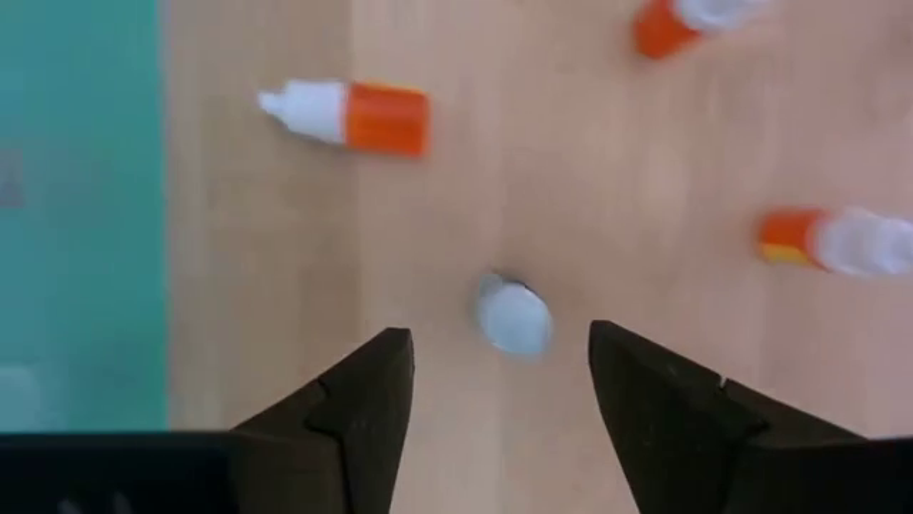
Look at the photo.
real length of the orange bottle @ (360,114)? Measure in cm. 4.9 centimetres
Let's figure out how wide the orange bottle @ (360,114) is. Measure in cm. 1.6 centimetres
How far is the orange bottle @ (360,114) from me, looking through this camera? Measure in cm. 12.7 centimetres
